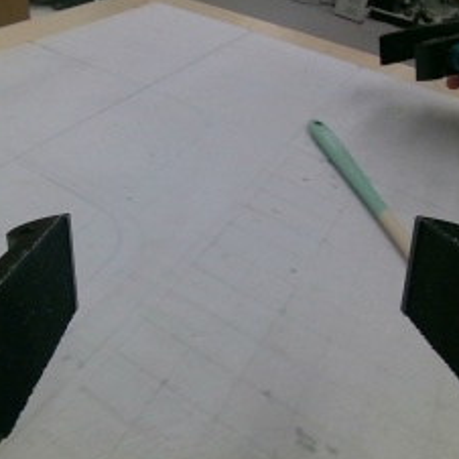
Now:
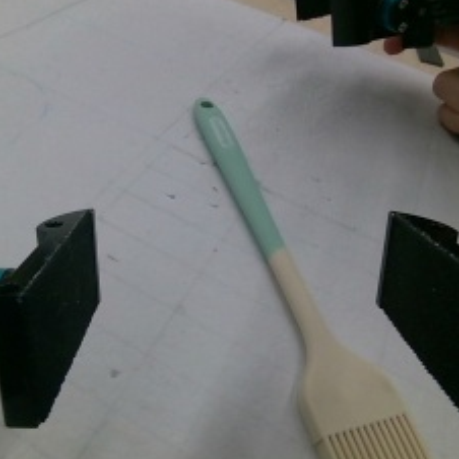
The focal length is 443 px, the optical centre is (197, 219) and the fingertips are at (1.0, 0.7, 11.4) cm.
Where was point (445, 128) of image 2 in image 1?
out of view
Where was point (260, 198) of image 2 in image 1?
[367, 181]
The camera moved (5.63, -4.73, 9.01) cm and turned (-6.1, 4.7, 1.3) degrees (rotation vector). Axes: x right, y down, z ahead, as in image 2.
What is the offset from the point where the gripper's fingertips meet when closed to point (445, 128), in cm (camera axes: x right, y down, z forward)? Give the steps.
Same point in image 1: out of view, so can't triangulate
Estimated depth ≈ 27.2 cm
Right of the camera ≈ 15.4 cm
Down from the camera ≈ -5.6 cm
From the fingertips = (right, down, depth) - fingertips = (15.4, -5.6, 27.2) - (1.0, 0.7, 11.4) = (14.4, -6.3, 15.8) cm
Would closing now pinch that exact spot? no
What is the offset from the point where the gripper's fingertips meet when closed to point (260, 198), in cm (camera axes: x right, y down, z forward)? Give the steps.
Same point in image 1: (367, 181)
Lens distortion: small
Without the rotation = (367, 181) rotated by (6.1, -4.7, -1.3) degrees = (327, 131)
Shift in x = 327 - 260 = 67 px
Pixels from centre = 327 - 197 = 130 px
Depth = (focal length · move right - pixels from centre · move ahead) / shift = (443 · 5.63 - 130 · 9.01) / 67 = (2494.09 - 1171.3) / 67 = 1322.79 / 67 = 19.7 cm
Right of the camera = (x - centre x) · depth / focal length = (260 - 197) · 19.7 / 443 = 2.8 cm
Down from the camera = (y - centre y) · depth / focal length = (198 - 219) · 19.7 / 443 = -0.9 cm
From the fingertips = (right, down, depth) - fingertips = (2.8, -0.9, 19.7) - (1.0, 0.7, 11.4) = (1.8, -1.6, 8.3) cm
Would closing now pinch that exact spot? no
